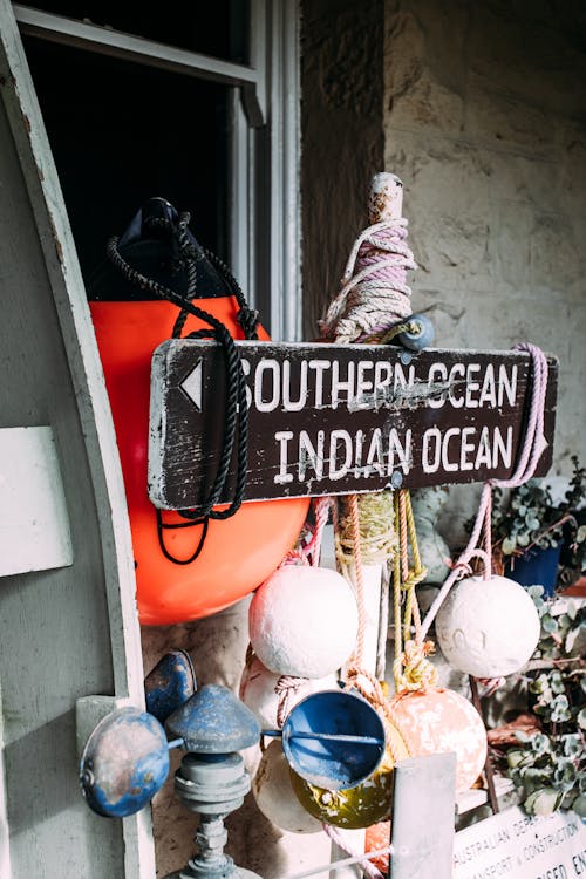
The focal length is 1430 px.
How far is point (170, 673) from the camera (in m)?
2.541
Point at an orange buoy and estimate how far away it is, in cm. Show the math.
Position in the image: (223, 540)
Opposite edges: (121, 280), (219, 607)
Apparent size = √((219 - 121)² + (607 - 280)²) = 341 px
True size ≈ 57.8 cm
Distance = focal length · true size / apparent size = 1430 · 57.8 / 341 = 242.4 cm
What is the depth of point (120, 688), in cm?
217.3
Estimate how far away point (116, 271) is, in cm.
249.5
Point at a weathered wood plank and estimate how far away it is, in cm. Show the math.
Position in the image: (339, 420)
Opposite edges: (152, 423), (553, 413)
Apparent size = √((553 - 152)² + (423 - 413)²) = 401 px
True size ≈ 70.6 cm
Distance = focal length · true size / apparent size = 1430 · 70.6 / 401 = 251.8 cm
